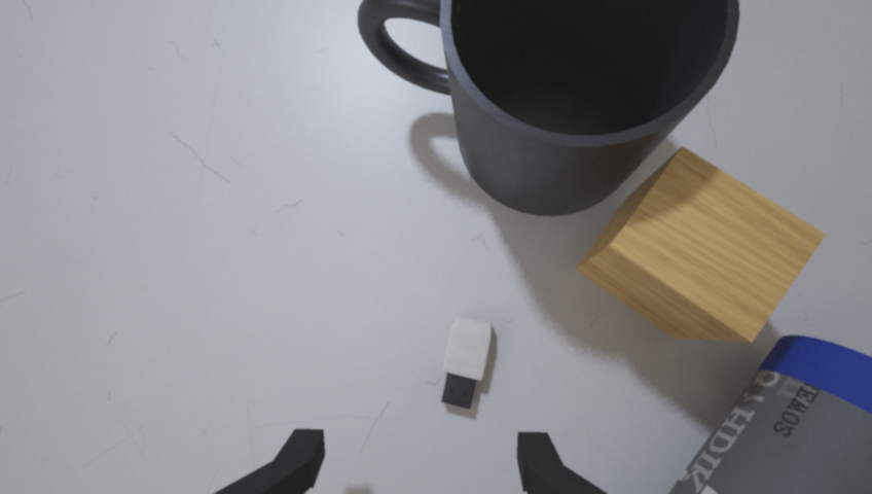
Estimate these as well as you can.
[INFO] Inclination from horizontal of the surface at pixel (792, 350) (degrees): 83
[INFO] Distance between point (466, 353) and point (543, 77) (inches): 4.9
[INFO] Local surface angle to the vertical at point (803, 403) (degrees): 32
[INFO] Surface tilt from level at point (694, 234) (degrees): 0
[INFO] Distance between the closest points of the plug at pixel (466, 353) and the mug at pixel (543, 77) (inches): 1.9
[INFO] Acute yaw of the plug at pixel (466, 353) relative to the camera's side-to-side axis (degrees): 77
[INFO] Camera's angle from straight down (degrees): 11
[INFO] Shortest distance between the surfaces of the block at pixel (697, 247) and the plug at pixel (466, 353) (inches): 1.6
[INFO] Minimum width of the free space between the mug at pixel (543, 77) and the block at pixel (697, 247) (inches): 0.2
